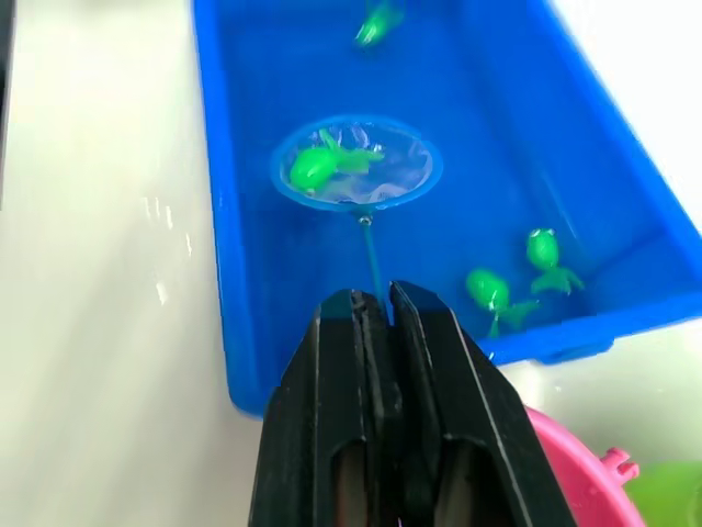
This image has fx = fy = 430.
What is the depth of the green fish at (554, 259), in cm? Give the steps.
Actual size: about 3.4 cm
Endpoints: (550, 229), (558, 290)
Size in the image = sqrt((558 - 550)^2 + (290 - 229)^2) = 62 px
Distance from the camera = focal length * actual size / size in the image = 430 * 3.4 / 62 = 23.6 cm
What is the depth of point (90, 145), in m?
0.290
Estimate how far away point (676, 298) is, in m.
0.164
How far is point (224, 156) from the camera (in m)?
0.196
